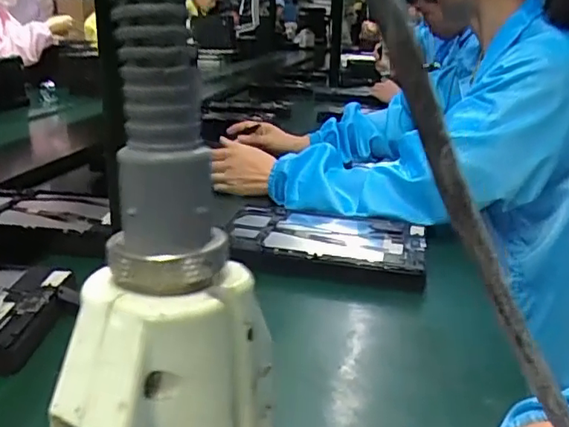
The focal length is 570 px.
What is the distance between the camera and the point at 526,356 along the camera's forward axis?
18.4 centimetres

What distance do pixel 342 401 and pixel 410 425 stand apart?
5.2 cm

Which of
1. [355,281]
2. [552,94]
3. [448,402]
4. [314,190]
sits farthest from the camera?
[314,190]

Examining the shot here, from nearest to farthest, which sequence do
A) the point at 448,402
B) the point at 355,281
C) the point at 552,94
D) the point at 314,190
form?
1. the point at 448,402
2. the point at 355,281
3. the point at 552,94
4. the point at 314,190

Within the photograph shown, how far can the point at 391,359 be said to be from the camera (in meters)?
0.48

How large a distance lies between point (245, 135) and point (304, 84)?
1120 mm

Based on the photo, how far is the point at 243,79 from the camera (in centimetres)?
227.8

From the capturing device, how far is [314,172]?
0.83 metres

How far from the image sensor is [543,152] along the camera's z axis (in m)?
0.71

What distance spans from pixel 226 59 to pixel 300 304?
2124mm

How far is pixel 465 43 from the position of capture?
1.72 m

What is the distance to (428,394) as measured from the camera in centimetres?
43.8

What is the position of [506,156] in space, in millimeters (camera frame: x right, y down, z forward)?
(274, -70, 699)

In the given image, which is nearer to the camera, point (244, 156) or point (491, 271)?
point (491, 271)

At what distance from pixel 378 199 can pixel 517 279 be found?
0.813ft

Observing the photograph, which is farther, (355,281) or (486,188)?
(486,188)

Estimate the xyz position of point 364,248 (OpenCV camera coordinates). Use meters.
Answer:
(0.091, 0.040, 0.641)

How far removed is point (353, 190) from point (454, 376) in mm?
354

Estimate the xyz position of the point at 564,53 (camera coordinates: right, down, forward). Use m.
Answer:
(0.358, -0.205, 0.729)

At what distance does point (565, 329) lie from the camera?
888mm

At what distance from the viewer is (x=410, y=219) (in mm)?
727

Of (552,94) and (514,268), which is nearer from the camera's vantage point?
(552,94)

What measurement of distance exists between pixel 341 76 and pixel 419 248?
1722 millimetres
